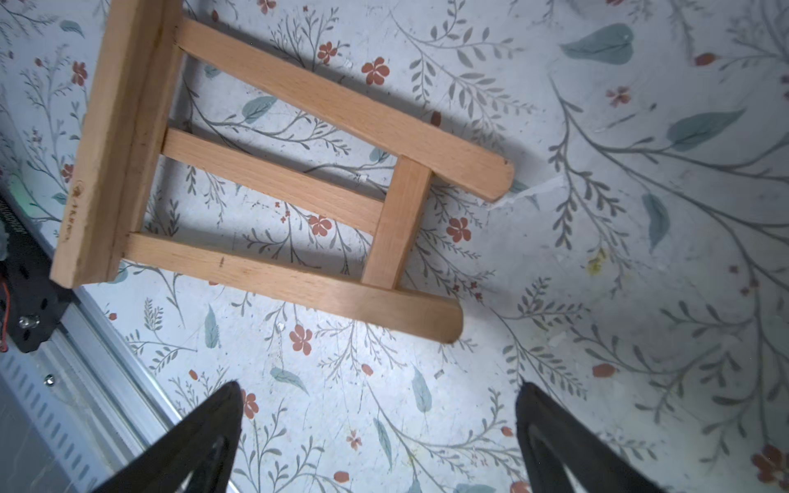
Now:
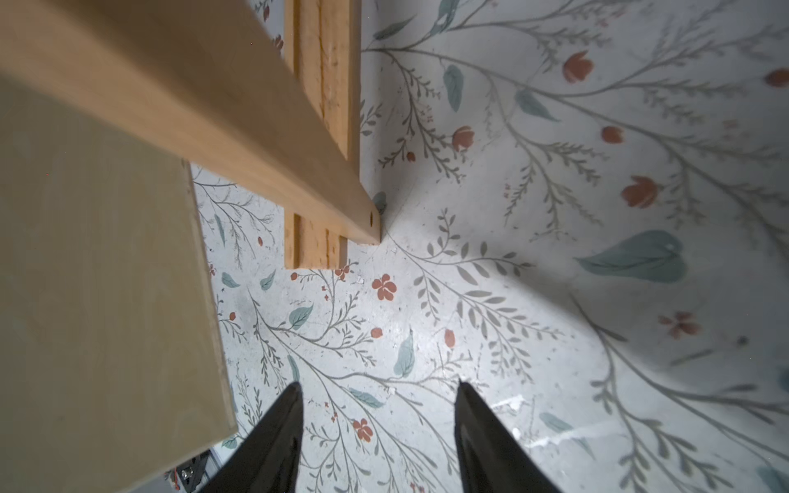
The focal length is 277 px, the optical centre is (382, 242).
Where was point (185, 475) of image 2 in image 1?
[25, 323]
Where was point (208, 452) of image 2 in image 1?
[72, 296]
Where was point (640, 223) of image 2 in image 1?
[610, 17]
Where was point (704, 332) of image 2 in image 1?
[632, 101]
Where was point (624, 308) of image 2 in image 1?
[585, 85]
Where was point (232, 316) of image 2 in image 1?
hidden
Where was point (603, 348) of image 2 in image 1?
[564, 118]
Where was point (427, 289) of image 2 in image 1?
[422, 72]
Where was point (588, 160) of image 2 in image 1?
out of view
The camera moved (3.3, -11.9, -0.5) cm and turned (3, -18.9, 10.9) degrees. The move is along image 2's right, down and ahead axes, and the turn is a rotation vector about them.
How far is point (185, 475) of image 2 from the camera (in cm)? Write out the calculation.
Same point in image 1: (25, 323)
Lens distortion: small, but non-square pixels can throw off triangulation
Depth: about 30.7 cm
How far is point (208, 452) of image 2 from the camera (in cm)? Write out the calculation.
Same point in image 1: (72, 296)
Lens distortion: small, but non-square pixels can throw off triangulation
Depth: about 30.4 cm
